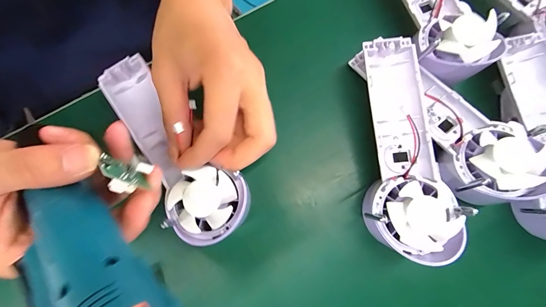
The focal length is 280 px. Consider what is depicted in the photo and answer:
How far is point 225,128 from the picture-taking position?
177mm

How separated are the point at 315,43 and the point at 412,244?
0.303 m

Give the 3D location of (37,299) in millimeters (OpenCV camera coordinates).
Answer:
(-97, 60, 114)

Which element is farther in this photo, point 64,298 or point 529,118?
point 529,118

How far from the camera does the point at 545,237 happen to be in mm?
231

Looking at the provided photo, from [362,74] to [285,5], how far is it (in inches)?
8.60

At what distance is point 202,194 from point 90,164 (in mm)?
76

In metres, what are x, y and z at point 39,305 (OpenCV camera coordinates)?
(-0.095, 0.062, 0.111)

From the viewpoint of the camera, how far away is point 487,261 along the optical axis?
24.0cm

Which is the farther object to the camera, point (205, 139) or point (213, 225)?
point (213, 225)

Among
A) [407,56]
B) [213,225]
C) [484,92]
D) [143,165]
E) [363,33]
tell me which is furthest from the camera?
[363,33]

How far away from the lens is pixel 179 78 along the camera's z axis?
0.192m

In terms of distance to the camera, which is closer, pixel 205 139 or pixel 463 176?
pixel 205 139

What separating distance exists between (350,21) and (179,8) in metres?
0.233

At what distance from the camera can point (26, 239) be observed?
0.150 m

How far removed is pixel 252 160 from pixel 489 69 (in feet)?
0.773

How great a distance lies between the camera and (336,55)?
38.4cm

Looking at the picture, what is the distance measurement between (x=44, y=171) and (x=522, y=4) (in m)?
0.396

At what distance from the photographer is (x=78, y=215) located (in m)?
0.137

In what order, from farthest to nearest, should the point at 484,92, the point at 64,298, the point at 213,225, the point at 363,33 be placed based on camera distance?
the point at 363,33 > the point at 484,92 > the point at 213,225 > the point at 64,298

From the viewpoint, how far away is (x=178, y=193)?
7.94 inches

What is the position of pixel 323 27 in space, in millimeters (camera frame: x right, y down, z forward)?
(70, -175, 381)

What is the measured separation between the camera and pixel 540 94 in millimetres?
237
